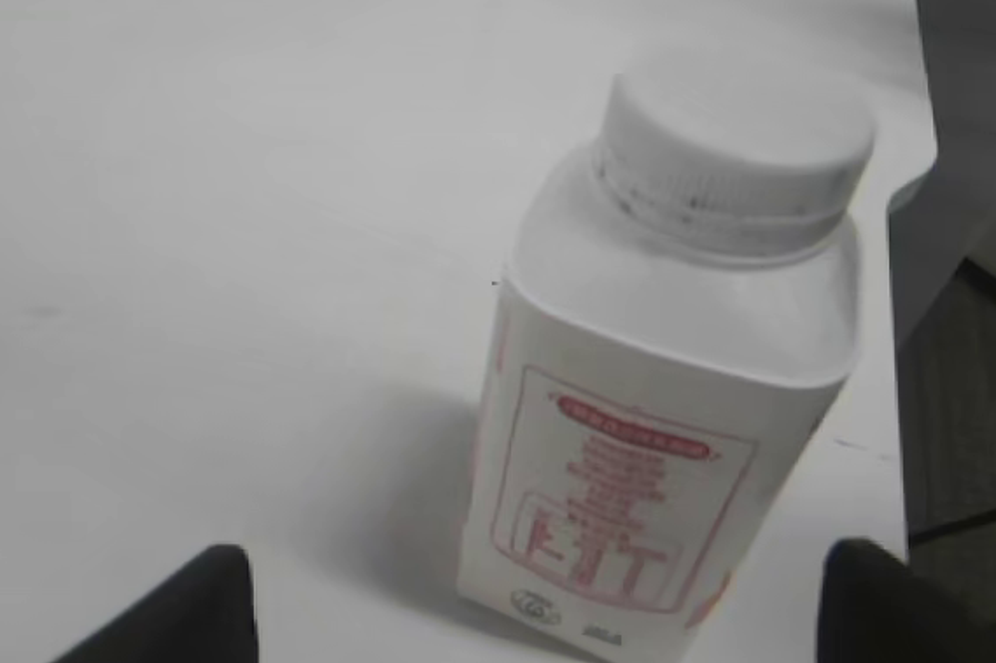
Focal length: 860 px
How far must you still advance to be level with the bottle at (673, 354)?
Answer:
The bottle at (673, 354) is 13 millimetres ahead.
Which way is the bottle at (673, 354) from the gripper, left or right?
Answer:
I'd say right.
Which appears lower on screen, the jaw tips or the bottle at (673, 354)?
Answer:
The jaw tips are lower in the photo.
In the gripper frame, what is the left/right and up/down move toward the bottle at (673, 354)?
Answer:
Move 19 millimetres to the right and 33 millimetres up.
